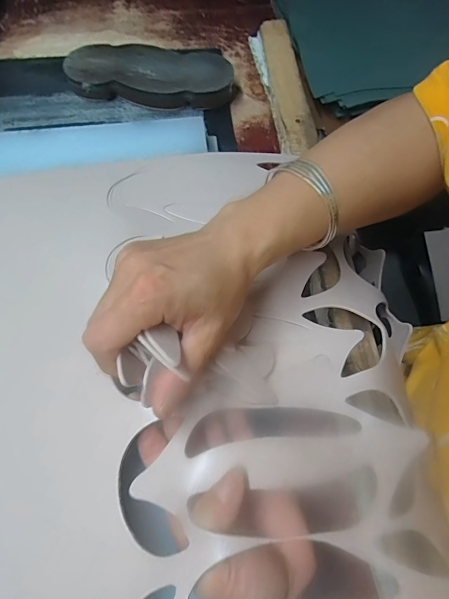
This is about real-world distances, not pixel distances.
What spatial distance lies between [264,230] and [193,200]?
13.7cm

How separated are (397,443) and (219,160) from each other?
28.5 centimetres

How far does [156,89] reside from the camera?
0.425 metres

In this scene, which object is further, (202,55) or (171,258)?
(202,55)

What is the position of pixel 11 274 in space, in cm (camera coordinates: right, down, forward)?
(-20.8, -2.4, 36.4)

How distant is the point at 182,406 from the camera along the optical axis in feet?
0.731

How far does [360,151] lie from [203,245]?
124 mm

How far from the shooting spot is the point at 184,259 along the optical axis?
20.5cm

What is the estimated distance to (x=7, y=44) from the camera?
498 mm

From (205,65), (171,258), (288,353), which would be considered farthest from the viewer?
(205,65)

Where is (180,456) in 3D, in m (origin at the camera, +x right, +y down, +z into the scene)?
(-0.024, 0.085, 0.202)

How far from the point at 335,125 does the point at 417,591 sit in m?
0.907

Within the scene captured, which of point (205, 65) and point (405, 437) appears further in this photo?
point (205, 65)

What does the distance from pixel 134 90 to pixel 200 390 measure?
1.208 ft

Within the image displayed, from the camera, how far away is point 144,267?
0.637 ft

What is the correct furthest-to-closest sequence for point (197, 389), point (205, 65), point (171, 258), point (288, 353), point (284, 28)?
point (284, 28) > point (205, 65) > point (288, 353) > point (197, 389) > point (171, 258)

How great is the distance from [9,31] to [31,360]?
0.462m

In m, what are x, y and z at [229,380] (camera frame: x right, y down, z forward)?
(0.003, 0.050, 0.231)

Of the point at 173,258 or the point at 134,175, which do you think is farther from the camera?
the point at 134,175

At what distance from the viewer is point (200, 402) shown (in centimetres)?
22.5

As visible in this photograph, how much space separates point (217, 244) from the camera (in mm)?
220

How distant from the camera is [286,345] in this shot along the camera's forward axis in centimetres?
27.3

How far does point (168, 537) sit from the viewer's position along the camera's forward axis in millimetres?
202
